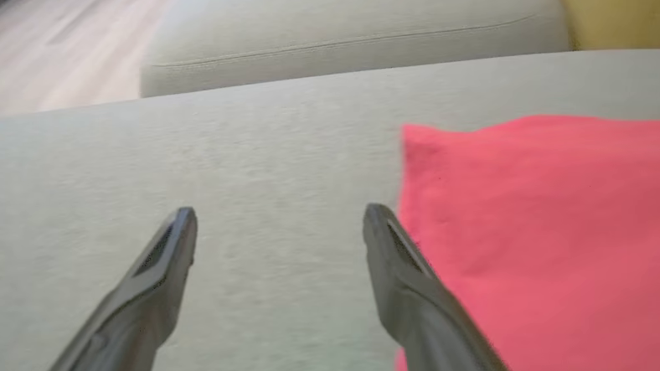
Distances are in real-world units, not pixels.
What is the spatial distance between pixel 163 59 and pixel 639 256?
54.0 centimetres

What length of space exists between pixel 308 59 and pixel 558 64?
10.15 inches

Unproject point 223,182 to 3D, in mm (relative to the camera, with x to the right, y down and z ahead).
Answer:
(-74, -2, 278)

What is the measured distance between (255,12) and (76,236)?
15.30 inches

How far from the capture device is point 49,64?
4.597 ft

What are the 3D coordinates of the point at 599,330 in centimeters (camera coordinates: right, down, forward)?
(8.6, 4.6, 14.2)

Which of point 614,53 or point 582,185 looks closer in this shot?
point 582,185

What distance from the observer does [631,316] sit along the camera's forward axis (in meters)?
0.142

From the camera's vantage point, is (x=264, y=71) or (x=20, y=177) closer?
(x=20, y=177)

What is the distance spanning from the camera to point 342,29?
0.494m

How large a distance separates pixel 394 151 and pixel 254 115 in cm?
12.3

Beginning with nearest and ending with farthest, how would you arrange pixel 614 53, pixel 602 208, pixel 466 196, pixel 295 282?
pixel 602 208 → pixel 466 196 → pixel 295 282 → pixel 614 53

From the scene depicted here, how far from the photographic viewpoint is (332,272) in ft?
0.722

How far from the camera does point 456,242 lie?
0.605 ft

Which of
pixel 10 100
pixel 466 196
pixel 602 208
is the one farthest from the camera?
pixel 10 100

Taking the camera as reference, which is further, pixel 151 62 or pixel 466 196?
pixel 151 62

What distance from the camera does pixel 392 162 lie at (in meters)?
0.274

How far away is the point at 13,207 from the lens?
0.289 meters

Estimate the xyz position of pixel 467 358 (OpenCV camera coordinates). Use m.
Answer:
(0.022, 0.027, 0.068)

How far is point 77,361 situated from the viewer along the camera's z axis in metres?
0.061

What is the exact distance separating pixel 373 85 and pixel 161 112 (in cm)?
19.0

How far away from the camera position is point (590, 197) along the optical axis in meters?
0.171

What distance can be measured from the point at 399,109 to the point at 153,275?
0.266 m
